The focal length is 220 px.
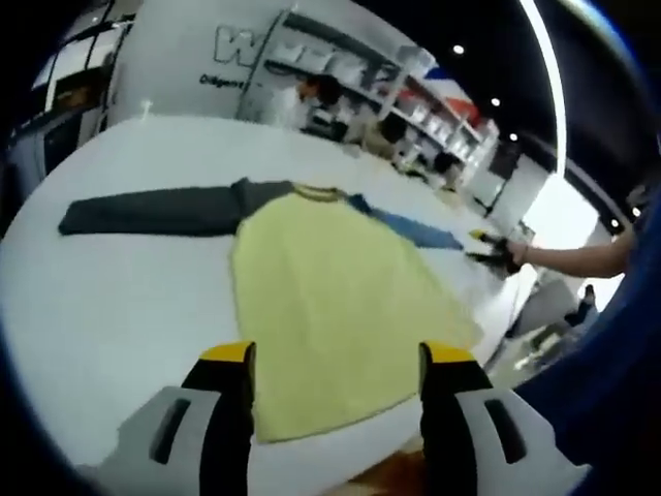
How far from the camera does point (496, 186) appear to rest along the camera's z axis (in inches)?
152.31

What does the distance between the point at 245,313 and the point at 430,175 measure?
1461 millimetres

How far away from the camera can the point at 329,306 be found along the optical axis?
256mm

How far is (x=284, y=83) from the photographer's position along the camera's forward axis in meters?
2.05

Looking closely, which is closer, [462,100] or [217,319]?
[217,319]

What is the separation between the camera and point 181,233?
0.788ft

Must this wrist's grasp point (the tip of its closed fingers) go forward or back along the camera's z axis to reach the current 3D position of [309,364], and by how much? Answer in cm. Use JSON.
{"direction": "forward", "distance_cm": 6.4}

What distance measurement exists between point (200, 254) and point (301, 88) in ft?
4.78

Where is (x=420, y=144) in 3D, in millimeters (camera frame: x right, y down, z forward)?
(1547, -1893, 3462)

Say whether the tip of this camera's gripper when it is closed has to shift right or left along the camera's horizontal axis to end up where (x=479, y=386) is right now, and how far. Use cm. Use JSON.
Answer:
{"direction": "right", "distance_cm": 5.9}

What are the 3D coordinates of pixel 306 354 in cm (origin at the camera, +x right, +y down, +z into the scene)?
(-2.9, 10.4, 19.5)

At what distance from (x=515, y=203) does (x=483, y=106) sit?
2.39 meters

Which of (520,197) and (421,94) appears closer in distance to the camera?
(421,94)

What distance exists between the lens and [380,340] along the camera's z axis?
0.24m

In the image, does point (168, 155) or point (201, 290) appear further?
point (168, 155)

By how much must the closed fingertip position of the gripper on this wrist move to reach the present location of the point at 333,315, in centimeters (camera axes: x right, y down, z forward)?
(-0.1, 2.7, 12.2)

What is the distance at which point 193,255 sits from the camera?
0.739 feet

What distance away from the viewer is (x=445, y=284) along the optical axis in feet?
1.34

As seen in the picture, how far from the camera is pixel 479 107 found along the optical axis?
3.31 m

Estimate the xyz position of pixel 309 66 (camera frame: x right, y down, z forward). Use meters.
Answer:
(-0.265, -1.814, 1.625)

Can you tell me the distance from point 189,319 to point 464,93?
5.00m

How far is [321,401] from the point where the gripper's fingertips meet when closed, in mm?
94

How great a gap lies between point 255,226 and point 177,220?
0.12 meters

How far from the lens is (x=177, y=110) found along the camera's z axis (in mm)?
1651

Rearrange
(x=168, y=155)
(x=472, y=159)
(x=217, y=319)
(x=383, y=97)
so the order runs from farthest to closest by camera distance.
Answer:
(x=472, y=159), (x=383, y=97), (x=168, y=155), (x=217, y=319)

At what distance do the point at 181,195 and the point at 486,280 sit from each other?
766mm

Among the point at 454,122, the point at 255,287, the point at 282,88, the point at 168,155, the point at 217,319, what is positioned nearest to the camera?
the point at 217,319
